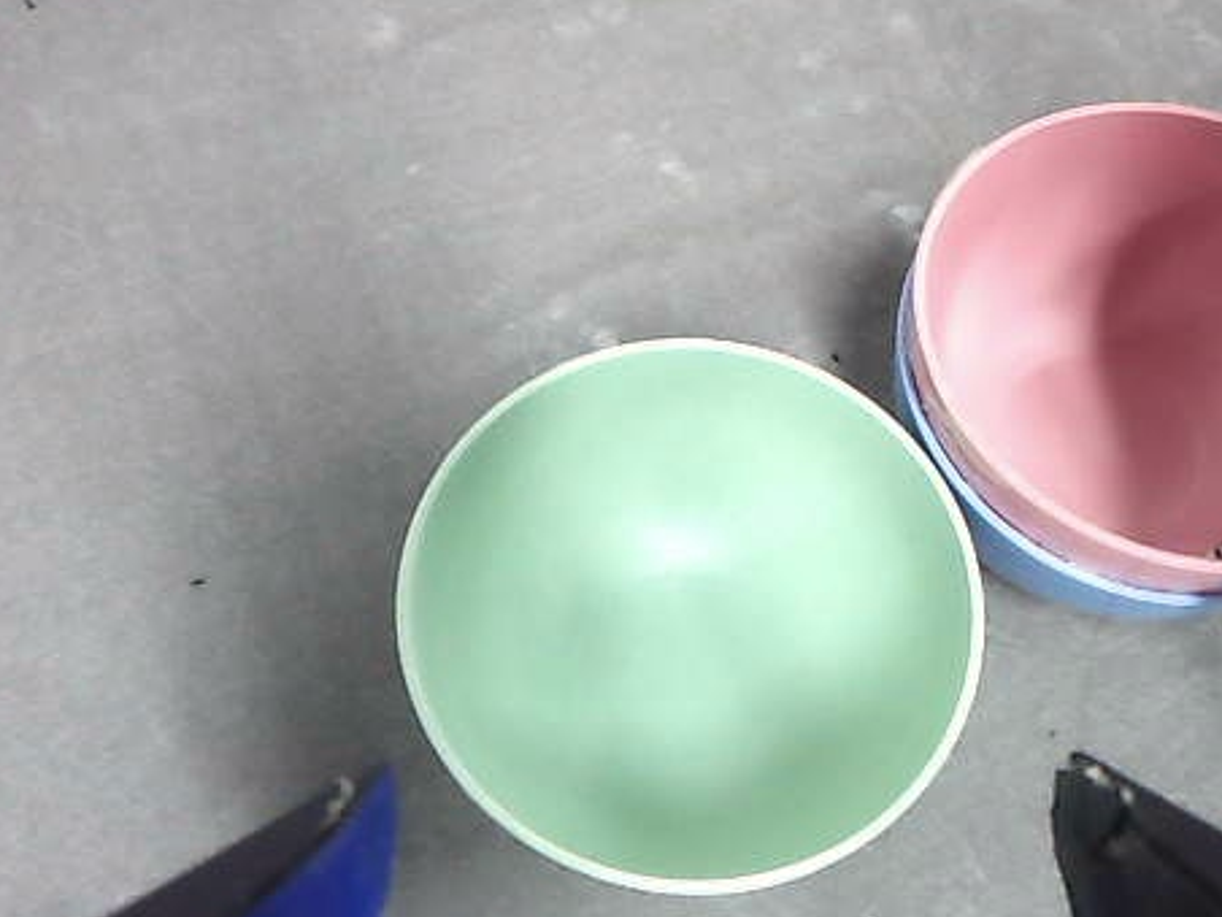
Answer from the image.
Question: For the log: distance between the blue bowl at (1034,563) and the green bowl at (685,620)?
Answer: 11.3 cm

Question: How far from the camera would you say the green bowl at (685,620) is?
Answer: 39.5 cm

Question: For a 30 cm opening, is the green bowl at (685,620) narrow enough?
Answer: yes

